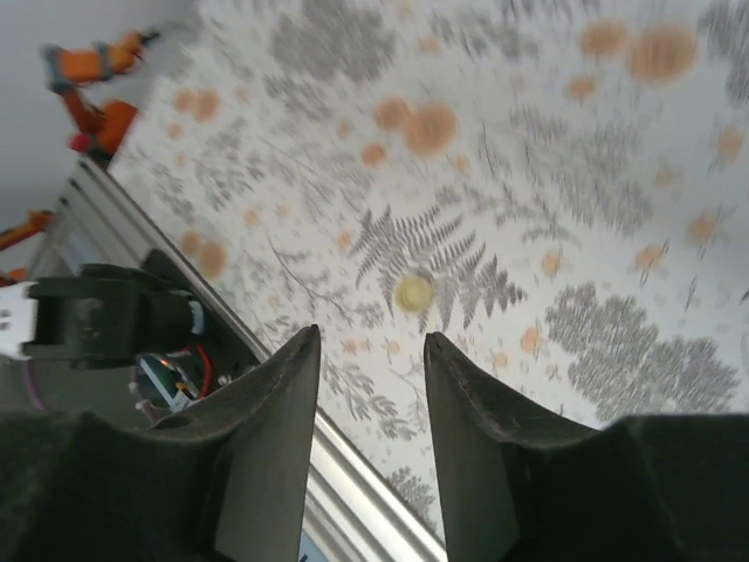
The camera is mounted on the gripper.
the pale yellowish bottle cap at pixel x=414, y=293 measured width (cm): 3
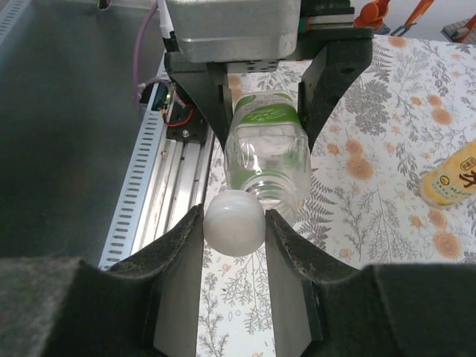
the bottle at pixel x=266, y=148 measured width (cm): 6
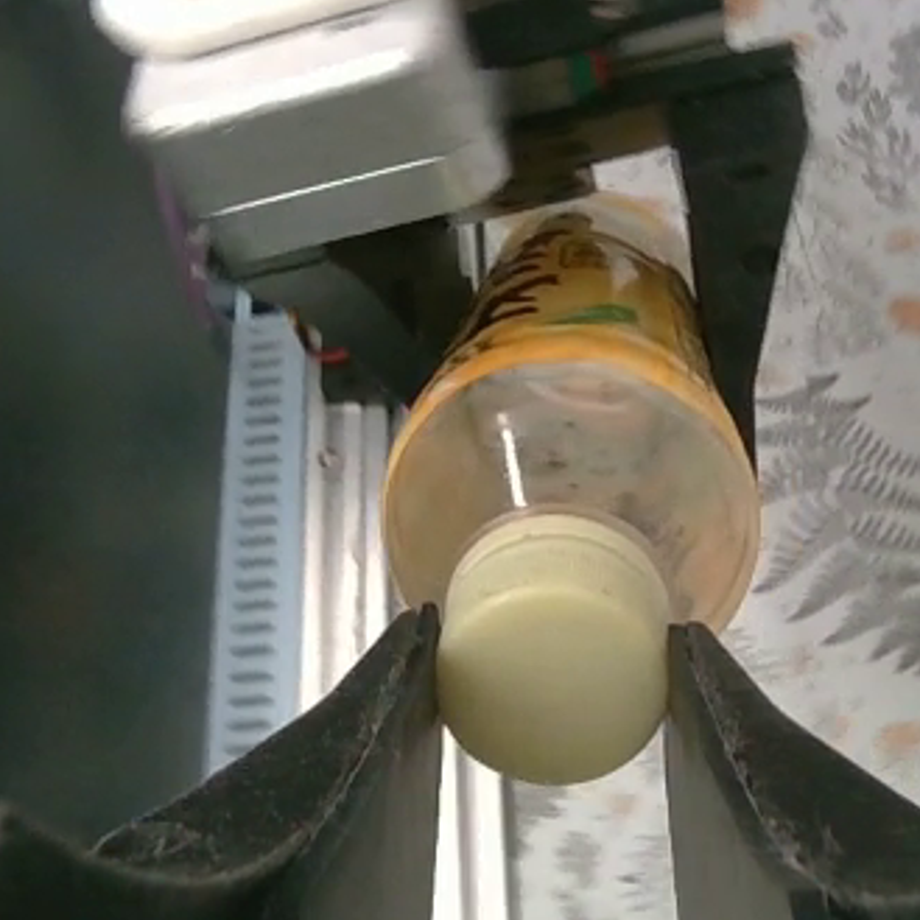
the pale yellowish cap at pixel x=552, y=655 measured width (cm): 3
